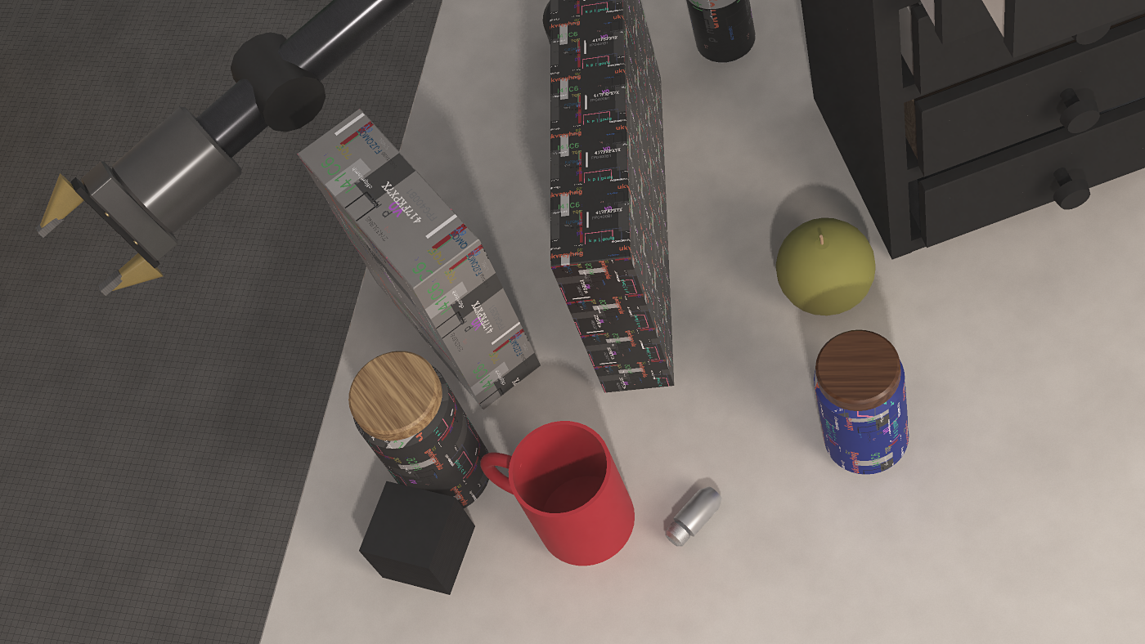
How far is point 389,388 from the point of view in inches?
46.40

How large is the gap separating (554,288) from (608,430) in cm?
14.4

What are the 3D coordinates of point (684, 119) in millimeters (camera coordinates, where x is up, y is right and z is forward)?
(177, 98, 1426)

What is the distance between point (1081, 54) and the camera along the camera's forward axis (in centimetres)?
113.6

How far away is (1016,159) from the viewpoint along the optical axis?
1.224 m

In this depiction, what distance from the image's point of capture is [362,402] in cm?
117.8

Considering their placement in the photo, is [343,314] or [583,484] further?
[343,314]

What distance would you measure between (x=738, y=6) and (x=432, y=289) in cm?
40.4

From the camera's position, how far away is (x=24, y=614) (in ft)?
6.682

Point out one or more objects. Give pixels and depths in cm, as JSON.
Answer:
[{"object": "plug", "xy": [693, 516], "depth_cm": 122.4}, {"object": "box", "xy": [422, 257], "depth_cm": 116.9}]

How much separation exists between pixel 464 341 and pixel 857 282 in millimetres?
304

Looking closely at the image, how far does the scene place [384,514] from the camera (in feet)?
4.052

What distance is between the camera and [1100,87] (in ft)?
3.858

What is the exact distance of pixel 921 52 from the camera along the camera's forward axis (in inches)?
42.57

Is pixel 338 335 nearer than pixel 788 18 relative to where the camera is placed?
No

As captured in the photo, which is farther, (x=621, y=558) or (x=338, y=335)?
(x=338, y=335)

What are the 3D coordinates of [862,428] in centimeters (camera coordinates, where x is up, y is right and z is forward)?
(-7.6, 20.5, 115.7)

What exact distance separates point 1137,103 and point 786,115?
301 mm
